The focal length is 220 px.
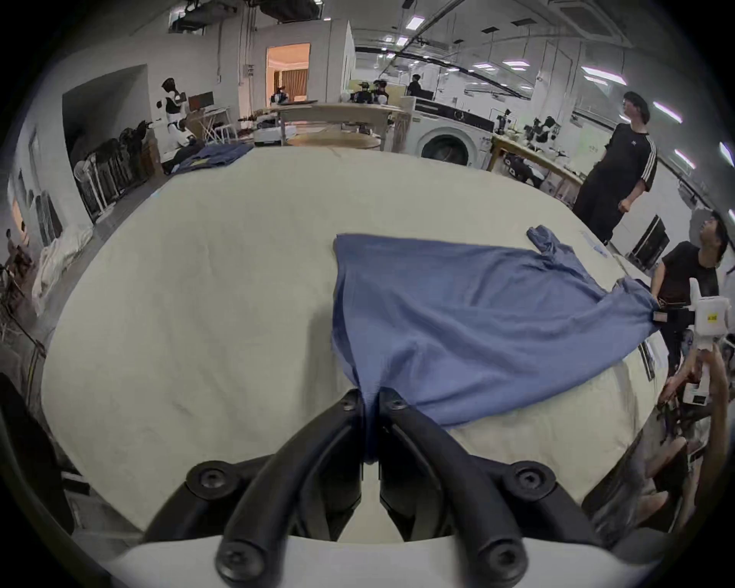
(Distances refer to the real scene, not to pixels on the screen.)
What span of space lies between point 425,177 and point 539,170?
4.54m

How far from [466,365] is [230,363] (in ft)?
0.85

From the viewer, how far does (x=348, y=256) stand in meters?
0.31

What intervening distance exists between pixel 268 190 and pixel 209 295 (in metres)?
0.32

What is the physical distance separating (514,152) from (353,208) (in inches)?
63.16

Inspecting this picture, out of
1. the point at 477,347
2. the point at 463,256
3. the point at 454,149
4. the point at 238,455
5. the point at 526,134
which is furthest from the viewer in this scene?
the point at 526,134

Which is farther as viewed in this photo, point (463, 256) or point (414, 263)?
point (463, 256)

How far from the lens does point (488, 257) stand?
1.145 ft

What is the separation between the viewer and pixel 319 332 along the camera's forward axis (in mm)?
234

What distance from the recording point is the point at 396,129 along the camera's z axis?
128.8 cm

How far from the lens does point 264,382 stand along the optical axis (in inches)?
7.47

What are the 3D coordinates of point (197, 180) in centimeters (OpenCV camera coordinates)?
(-53.4, -35.8, 48.4)

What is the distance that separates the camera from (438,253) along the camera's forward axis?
337mm

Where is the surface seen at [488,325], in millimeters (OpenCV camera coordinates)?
(144, 36, 234)

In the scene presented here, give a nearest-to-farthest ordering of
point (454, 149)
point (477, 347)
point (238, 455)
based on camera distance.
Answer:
point (238, 455)
point (477, 347)
point (454, 149)

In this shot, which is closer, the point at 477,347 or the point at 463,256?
the point at 477,347

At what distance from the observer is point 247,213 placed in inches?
14.54

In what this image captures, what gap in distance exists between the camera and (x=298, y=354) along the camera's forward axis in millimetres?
215

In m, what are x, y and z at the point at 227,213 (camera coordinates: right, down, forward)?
(-0.287, -0.167, 0.367)

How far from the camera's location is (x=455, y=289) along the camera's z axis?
0.24m

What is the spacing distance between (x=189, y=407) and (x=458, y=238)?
485 mm

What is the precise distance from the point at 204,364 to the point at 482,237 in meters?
0.51
